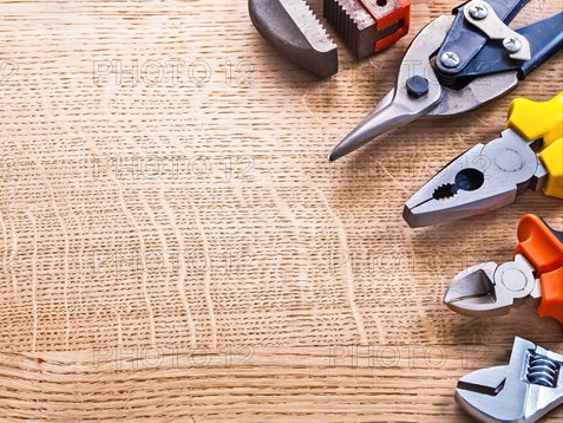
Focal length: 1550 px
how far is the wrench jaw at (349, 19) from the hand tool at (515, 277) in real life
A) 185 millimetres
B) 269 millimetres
A) 185 millimetres
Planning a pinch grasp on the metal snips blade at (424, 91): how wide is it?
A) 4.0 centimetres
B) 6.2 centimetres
A) 4.0 centimetres
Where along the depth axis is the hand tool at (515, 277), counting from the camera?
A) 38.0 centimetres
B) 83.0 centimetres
B) 83.0 centimetres
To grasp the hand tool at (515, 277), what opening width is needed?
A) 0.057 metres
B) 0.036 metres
A) 0.057 metres
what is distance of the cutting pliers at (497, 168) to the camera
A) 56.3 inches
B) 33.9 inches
B) 33.9 inches
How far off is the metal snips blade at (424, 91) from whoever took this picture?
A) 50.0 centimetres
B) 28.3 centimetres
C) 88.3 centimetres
C) 88.3 centimetres
